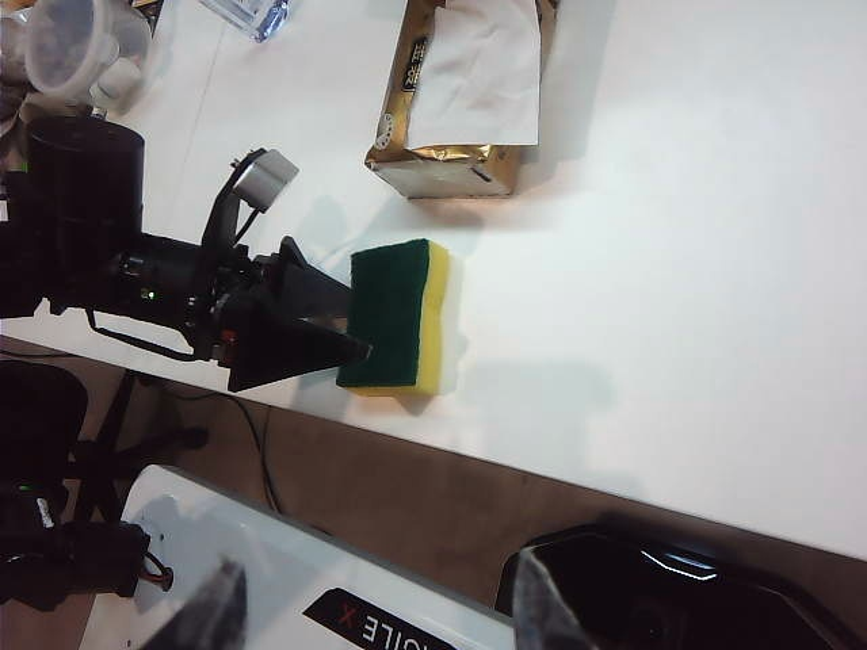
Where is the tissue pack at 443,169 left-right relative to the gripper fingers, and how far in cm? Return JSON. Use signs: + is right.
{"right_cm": 0.3}

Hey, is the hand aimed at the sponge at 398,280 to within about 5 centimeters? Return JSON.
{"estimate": false}

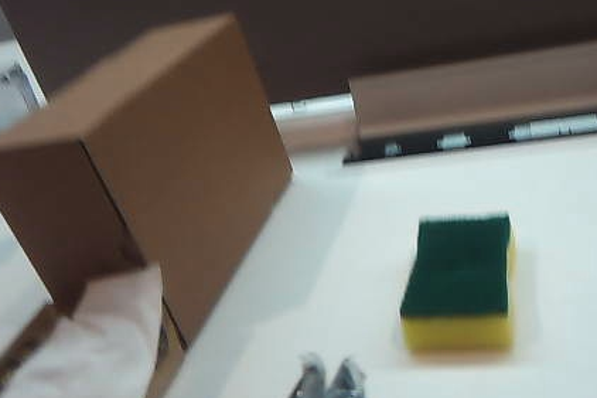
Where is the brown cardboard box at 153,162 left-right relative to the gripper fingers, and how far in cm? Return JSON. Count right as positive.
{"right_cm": -16.7}

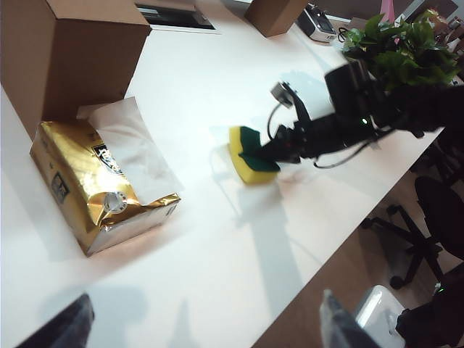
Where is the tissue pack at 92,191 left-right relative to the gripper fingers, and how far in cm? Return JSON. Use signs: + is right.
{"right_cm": -13.3}

